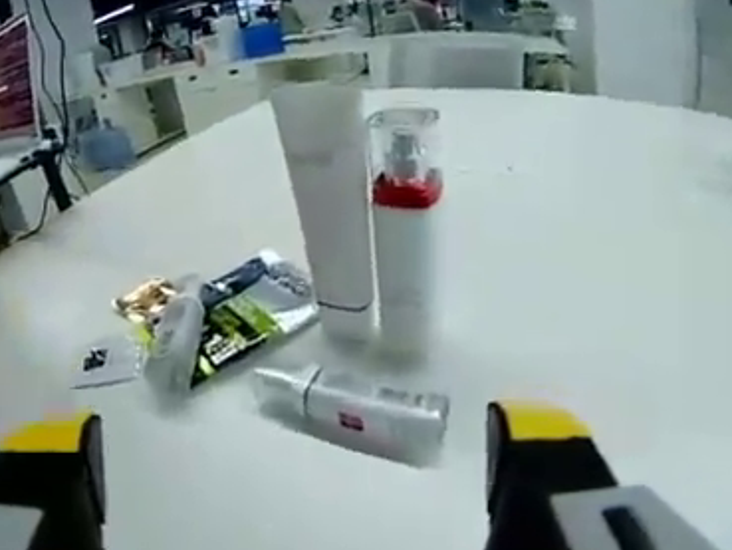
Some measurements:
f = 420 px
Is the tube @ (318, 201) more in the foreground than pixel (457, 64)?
yes
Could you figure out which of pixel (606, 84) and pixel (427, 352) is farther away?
pixel (606, 84)
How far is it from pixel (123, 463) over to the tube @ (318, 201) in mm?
216 mm
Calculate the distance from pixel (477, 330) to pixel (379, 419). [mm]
121 mm
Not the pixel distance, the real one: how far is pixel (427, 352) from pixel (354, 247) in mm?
96 mm
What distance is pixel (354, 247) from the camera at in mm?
267 mm
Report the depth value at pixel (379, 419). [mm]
227 mm
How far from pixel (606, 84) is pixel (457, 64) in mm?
1657 mm
